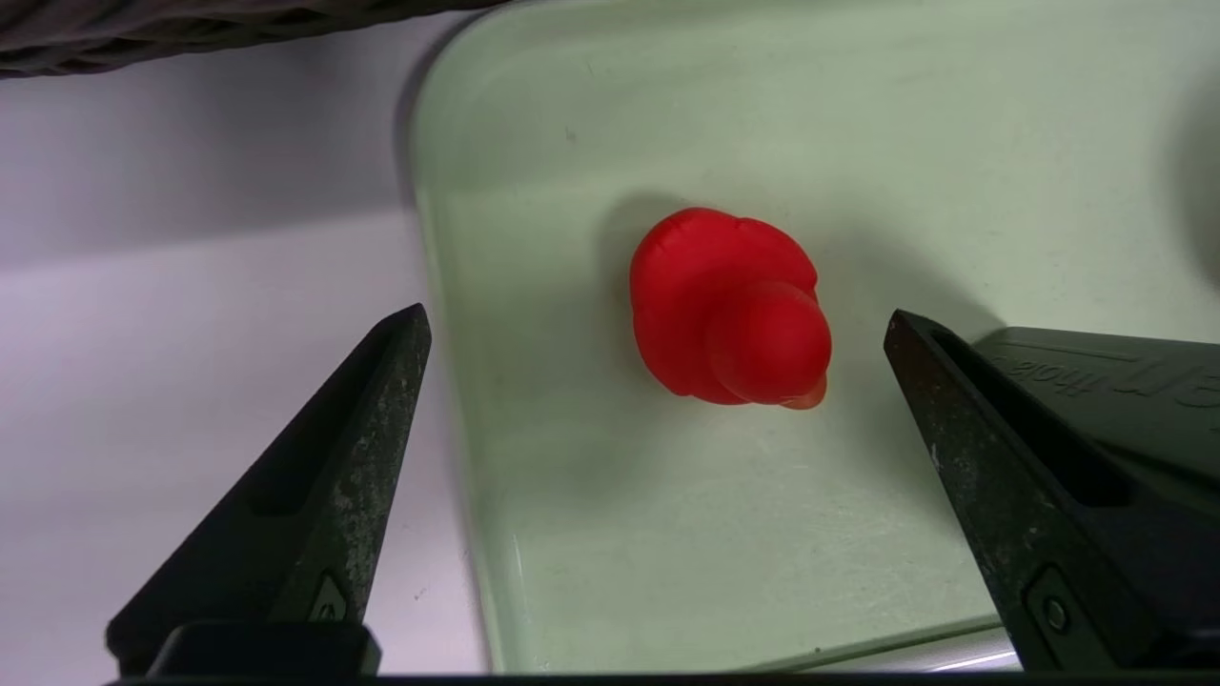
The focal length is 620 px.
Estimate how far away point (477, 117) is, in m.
0.160
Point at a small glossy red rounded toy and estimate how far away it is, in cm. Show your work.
Location: (728, 307)
Opposite edges: (631, 301), (821, 312)
Span in pixels = √((821 - 631)² + (312 - 301)²) = 190 px
Real span ≈ 4.3 cm
Distance from the camera = focal length · real span / span in pixels = 620 · 4.3 / 190 = 14.0 cm
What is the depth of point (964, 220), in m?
0.165
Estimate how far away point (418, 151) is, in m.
0.156
